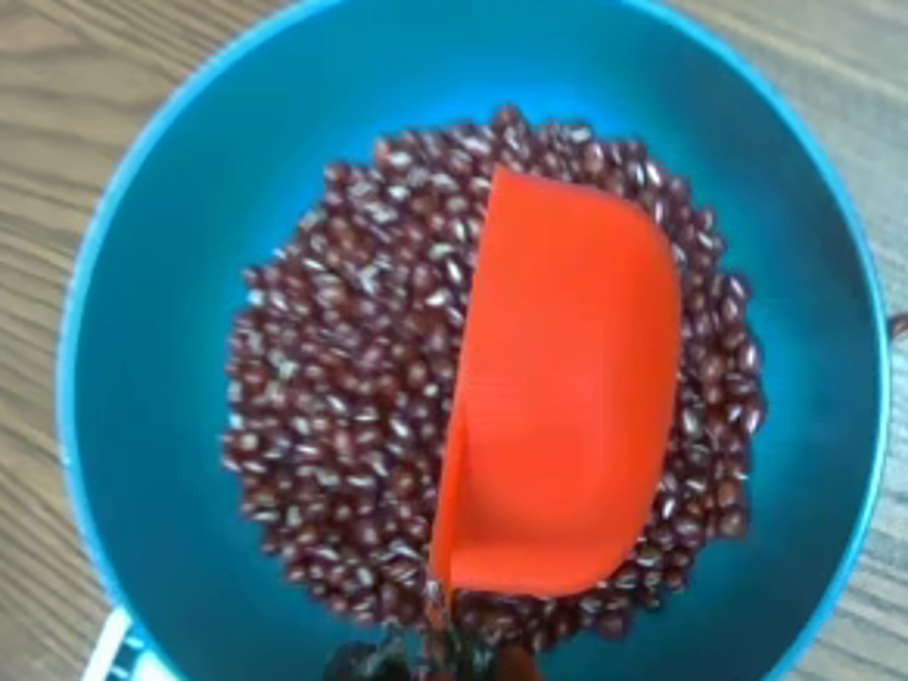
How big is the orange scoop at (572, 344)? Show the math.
True size ≈ 5.4 cm
Endpoints: (532, 593), (597, 194)
Size in pixels = √((597 - 532)² + (593 - 194)²) = 404 px
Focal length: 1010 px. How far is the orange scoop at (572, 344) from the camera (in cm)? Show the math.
Distance = focal length · true size / size in pixels = 1010 · 5.4 / 404 = 13.5 cm
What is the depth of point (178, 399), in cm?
25.3
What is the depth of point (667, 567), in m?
0.237
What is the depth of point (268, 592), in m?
0.247
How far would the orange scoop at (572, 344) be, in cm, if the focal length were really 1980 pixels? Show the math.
Distance = focal length · true size / size in pixels = 1980 · 5.4 / 404 = 26.5 cm
